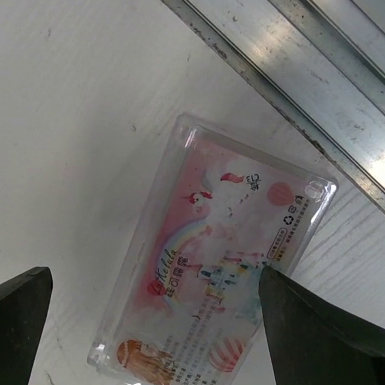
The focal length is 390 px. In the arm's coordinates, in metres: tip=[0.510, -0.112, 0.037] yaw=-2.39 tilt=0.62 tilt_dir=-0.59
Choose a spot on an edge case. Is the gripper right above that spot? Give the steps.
Edge case: at (217, 260)
Going straight down, the gripper lands at: (159, 269)
Offset right in the picture ~ 0.023 m
Offset up in the picture ~ 0.007 m
Picture right, in the arm's axes = (cos(yaw), sin(yaw)) = (cos(-2.39), sin(-2.39)) = (-0.731, -0.683)
Picture up, in the arm's axes = (-sin(yaw), cos(yaw)) = (0.683, -0.731)
Move = offset right * picture right + offset up * picture up = 0.023 * (-0.731, -0.683) + 0.007 * (0.683, -0.731) = (-0.012, -0.021) m
New position = tip + move = (0.510, -0.112) + (-0.012, -0.021) = (0.498, -0.133) m
Distance to move = sqrt((-0.012)**2 + (-0.021)**2) = 0.024 m
Lined up (within 0.02 m)? 0.024 >= 0.02, so no
